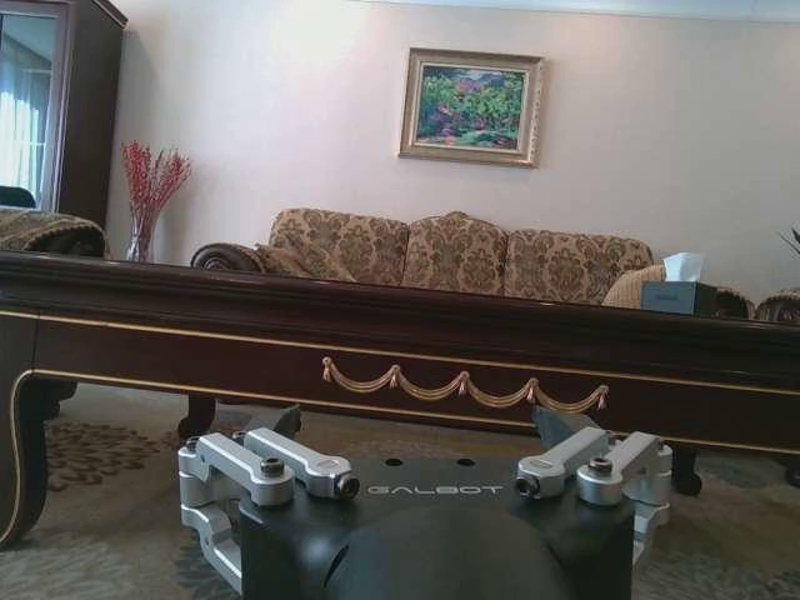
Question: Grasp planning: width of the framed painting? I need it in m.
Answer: 0.78

